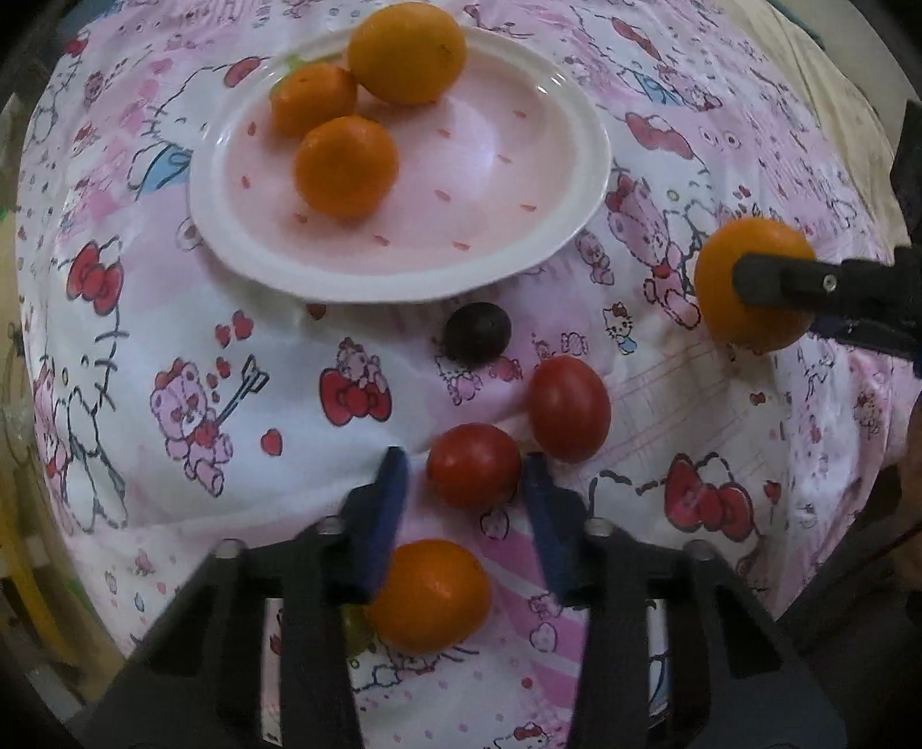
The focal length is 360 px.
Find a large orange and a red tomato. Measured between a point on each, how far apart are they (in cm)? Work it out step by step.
Large orange: pixel (347, 162), depth ≈ 11.0 cm
Red tomato: pixel (568, 404), depth ≈ 11.8 cm
Difference in the image plane ≈ 11.8 cm
Depth difference = 11.8 - 11.0 = 0.8 cm
Distance = sqrt(difference in the image plane^2 + depth difference^2) = sqrt(11.8^2 + 0.8^2) = 11.8 cm
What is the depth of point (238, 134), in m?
0.123
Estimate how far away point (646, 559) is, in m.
0.065
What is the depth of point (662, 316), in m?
0.150
